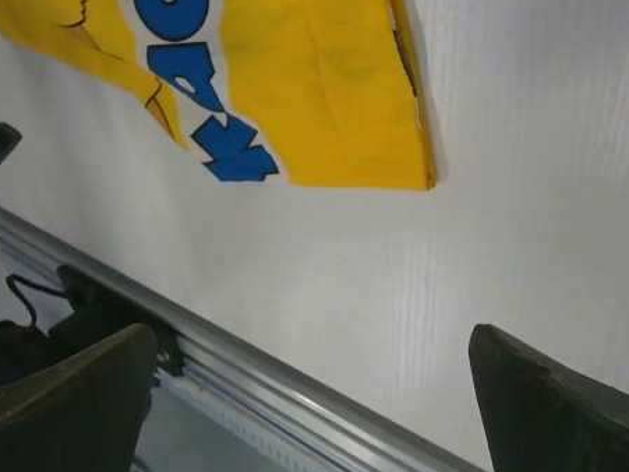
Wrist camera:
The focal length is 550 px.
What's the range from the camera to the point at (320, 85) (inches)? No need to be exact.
10in
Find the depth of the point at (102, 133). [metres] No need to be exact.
0.42m
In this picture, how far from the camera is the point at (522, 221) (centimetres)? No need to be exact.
23cm
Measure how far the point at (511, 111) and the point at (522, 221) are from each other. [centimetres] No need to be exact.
5cm
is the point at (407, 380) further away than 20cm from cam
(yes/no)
Yes
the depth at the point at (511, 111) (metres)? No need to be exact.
0.21m
